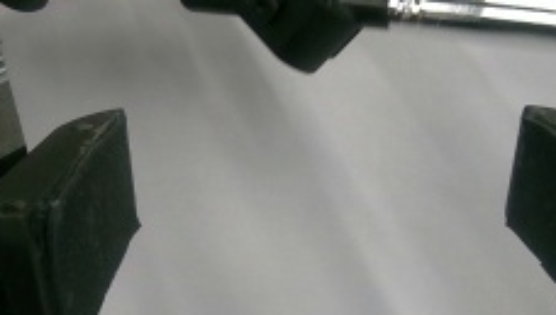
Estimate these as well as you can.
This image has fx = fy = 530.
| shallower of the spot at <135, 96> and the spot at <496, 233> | The spot at <496, 233> |
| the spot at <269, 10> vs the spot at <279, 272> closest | The spot at <269, 10> |
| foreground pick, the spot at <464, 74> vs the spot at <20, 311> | The spot at <20, 311> |
